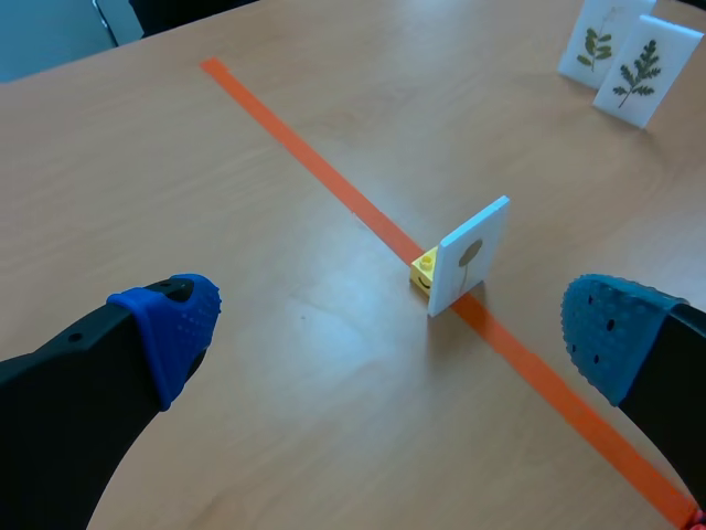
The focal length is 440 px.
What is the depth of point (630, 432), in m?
0.264
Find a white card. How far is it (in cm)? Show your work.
Location: (658, 49)
Endpoints: (618, 52), (672, 83)
Apparent size = √((672 − 618)² + (83 − 52)²) = 62 px
Actual size ≈ 5.5 cm
Depth = focal length × actual size / apparent size = 440 × 5.5 / 62 = 39.0 cm
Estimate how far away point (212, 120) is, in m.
0.422
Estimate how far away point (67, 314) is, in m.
0.306
